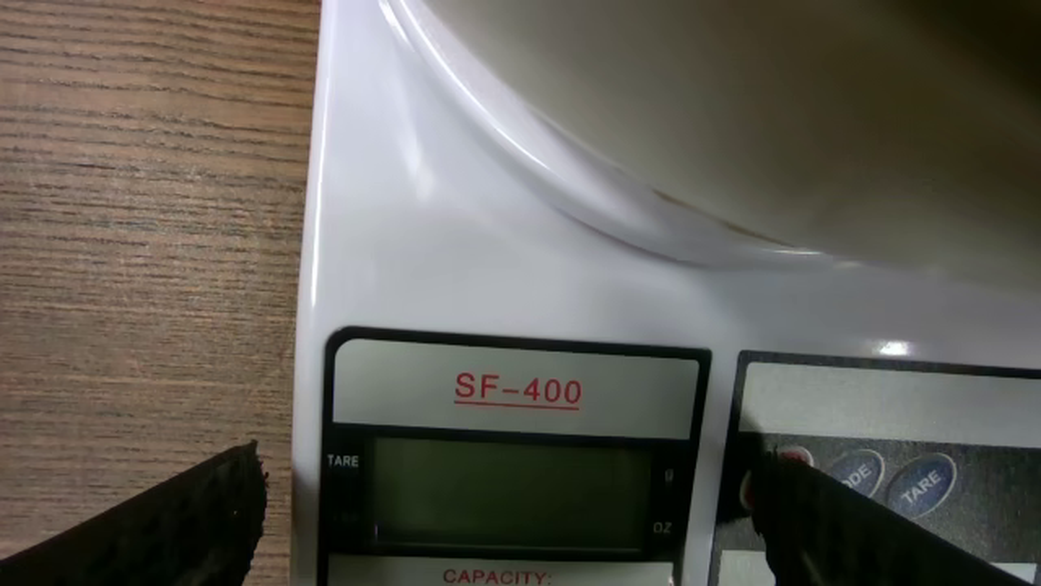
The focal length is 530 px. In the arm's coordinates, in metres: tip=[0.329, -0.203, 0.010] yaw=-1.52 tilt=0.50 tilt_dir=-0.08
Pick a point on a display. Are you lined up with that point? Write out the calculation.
Display: pixel (464, 494)
Spot straight below the gripper: (516, 481)
Error right in the image ≈ -0.010 m
Error up in the image ≈ -0.002 m
Image right, in the arm's axes = (cos(yaw), sin(yaw)) = (cos(-1.52), sin(-1.52)) = (0.051, -0.999)
Image up, in the arm's axes = (-sin(yaw), cos(yaw)) = (0.999, 0.051)
Move = error right × image right + error up × image up = -0.010 × (0.051, -0.999) + (-0.002) × (0.999, 0.051) = (-0.003, 0.010) m
Target = tip + move = (0.329, -0.203) + (-0.003, 0.010) = (0.326, -0.193) m
Length of the move = √((-0.003)² + 0.010²) = 0.010 m
Lined up (within 0.02 m)? 0.010 < 0.02, so yes
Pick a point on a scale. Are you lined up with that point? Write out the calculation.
Scale: pixel (540, 365)
Spot straight below the gripper: (516, 481)
Error right in the image ≈ 0.004 m
Error up in the image ≈ 0.021 m
Image right, in the arm's axes = (cos(yaw), sin(yaw)) = (cos(-1.52), sin(-1.52)) = (0.051, -0.999)
Image up, in the arm's axes = (-sin(yaw), cos(yaw)) = (0.999, 0.051)
Move = error right × image right + error up × image up = 0.004 × (0.051, -0.999) + 0.021 × (0.999, 0.051) = (0.021, -0.003) m
Target = tip + move = (0.329, -0.203) + (0.021, -0.003) = (0.350, -0.206) m
Length of the move = √(0.021² + (-0.003)²) = 0.021 m
Lined up (within 0.02 m)? 0.021 ≥ 0.02, so no
